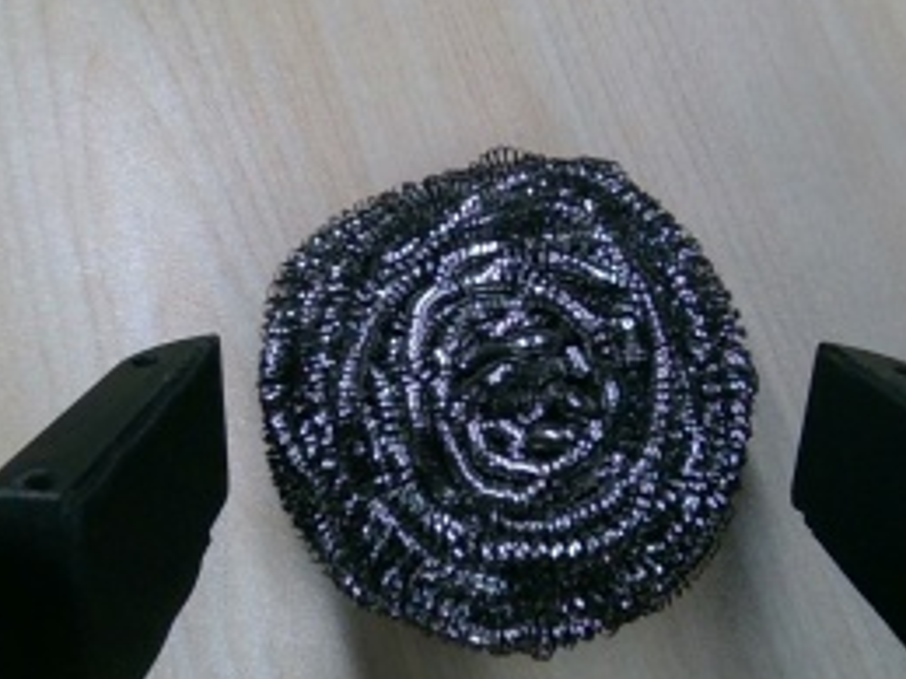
The round steel wool scourer seen at [505, 386] lies at roughly eight centimetres from the camera.
The physical width of the round steel wool scourer seen at [505, 386] comes out to six centimetres.
